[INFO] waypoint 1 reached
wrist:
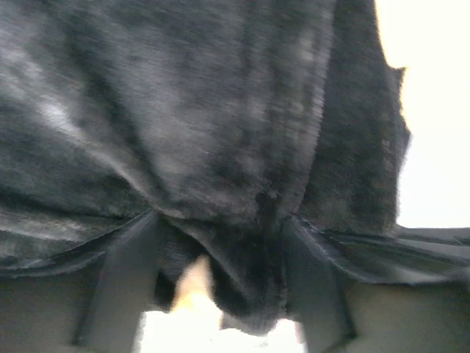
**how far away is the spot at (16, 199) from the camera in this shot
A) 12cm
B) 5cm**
A) 12cm

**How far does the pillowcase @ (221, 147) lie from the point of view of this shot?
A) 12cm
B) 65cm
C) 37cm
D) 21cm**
A) 12cm

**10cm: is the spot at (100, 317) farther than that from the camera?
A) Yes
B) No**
B) No

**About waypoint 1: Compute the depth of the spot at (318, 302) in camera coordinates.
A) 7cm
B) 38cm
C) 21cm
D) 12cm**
A) 7cm

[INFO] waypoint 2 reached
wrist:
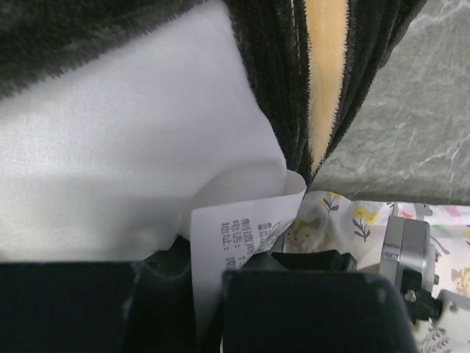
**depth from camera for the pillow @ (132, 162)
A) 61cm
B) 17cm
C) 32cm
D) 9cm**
D) 9cm

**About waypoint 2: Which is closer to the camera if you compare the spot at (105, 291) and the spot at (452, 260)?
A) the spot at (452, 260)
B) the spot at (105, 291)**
B) the spot at (105, 291)

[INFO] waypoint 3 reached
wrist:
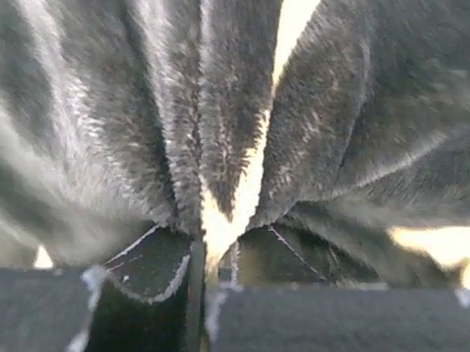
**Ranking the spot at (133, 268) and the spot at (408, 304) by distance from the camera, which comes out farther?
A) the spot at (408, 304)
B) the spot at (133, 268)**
B) the spot at (133, 268)

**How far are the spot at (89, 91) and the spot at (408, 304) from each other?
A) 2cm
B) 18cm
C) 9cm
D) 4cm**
C) 9cm

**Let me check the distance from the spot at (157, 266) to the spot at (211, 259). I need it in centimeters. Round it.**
1cm

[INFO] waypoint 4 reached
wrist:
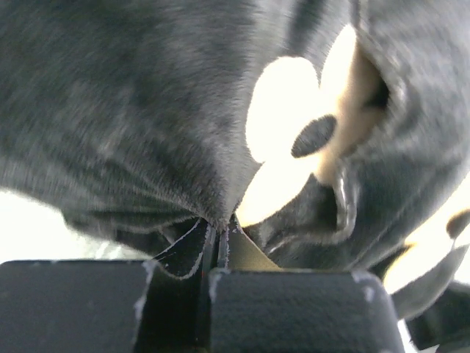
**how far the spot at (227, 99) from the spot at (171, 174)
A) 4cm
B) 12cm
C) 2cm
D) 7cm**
A) 4cm

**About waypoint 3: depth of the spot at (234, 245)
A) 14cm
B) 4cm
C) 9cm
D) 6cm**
C) 9cm

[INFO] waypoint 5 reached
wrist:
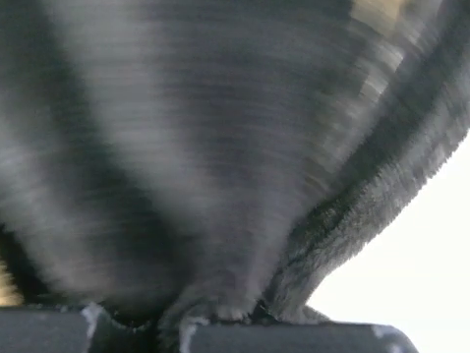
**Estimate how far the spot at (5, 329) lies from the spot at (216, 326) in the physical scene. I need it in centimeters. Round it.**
2cm

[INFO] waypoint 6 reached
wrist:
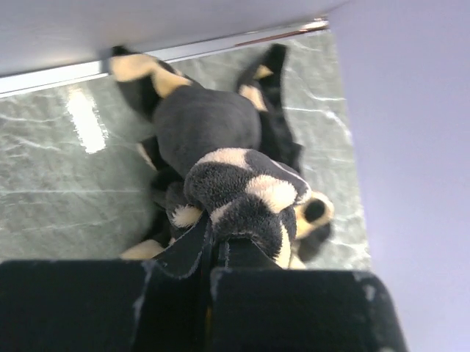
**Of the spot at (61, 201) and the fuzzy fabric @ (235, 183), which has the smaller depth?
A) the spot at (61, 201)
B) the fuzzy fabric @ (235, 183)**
B) the fuzzy fabric @ (235, 183)

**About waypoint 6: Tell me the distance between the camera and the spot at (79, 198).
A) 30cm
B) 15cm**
A) 30cm

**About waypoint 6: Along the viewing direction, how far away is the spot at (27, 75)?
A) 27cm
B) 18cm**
A) 27cm

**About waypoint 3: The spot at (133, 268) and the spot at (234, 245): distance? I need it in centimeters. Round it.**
2cm

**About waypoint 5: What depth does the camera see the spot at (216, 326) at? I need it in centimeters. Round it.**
3cm

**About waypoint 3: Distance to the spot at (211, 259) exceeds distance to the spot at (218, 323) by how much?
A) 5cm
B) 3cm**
A) 5cm

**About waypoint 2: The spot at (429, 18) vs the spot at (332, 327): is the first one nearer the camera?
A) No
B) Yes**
A) No

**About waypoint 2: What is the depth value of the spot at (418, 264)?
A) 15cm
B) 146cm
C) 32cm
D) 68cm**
A) 15cm

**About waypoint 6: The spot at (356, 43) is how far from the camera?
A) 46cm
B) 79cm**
A) 46cm

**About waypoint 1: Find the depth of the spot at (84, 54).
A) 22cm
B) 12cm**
B) 12cm

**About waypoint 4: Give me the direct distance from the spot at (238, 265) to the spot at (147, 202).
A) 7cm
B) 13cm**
A) 7cm

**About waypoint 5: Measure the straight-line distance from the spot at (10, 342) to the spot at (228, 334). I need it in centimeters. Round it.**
2cm

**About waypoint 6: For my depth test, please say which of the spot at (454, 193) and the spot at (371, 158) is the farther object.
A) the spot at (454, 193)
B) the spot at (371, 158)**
B) the spot at (371, 158)

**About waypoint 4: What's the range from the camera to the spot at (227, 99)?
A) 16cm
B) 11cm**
B) 11cm

